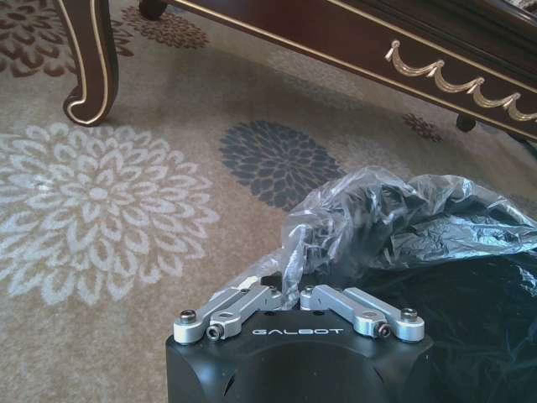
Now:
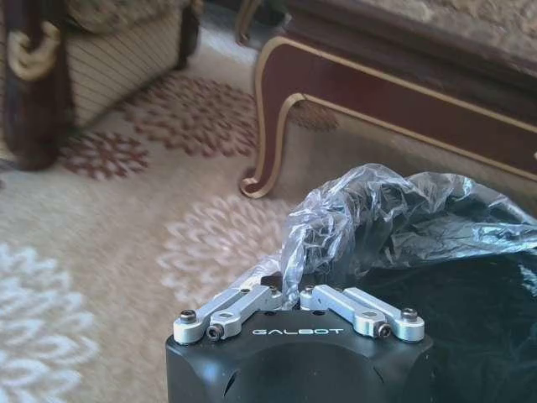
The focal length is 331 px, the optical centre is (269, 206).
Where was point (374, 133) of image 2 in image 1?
[249, 52]
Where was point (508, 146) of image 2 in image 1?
[359, 43]
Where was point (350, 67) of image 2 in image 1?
out of view
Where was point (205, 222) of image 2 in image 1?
[12, 158]
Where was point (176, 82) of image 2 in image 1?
out of view
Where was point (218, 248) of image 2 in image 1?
[31, 188]
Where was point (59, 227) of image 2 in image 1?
out of view
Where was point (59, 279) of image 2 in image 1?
out of view
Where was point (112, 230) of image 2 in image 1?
out of view
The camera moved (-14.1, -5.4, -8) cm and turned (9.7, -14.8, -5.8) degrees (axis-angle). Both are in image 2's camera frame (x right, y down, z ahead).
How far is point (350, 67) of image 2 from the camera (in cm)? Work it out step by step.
Same point in image 1: out of view, so can't triangulate
Depth ≈ 64.4 cm
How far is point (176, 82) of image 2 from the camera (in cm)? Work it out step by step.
Same point in image 1: out of view, so can't triangulate
Depth ≈ 128.5 cm
